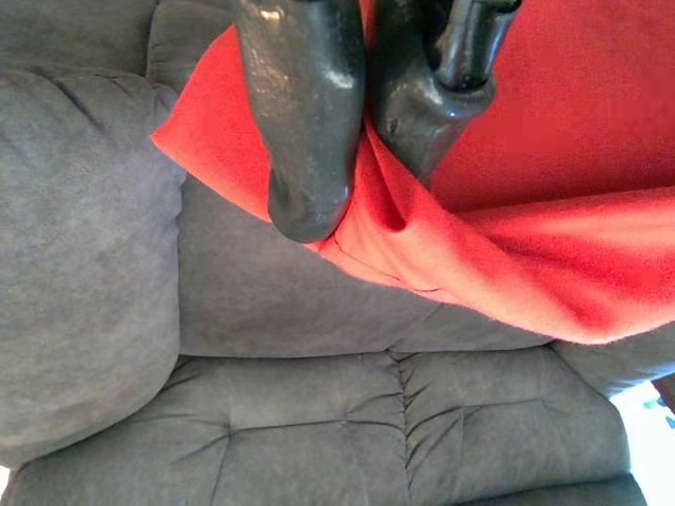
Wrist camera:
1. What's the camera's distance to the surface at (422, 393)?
36.5 inches
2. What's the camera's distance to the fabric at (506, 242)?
3.4 inches
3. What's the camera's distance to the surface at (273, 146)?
2.4 inches
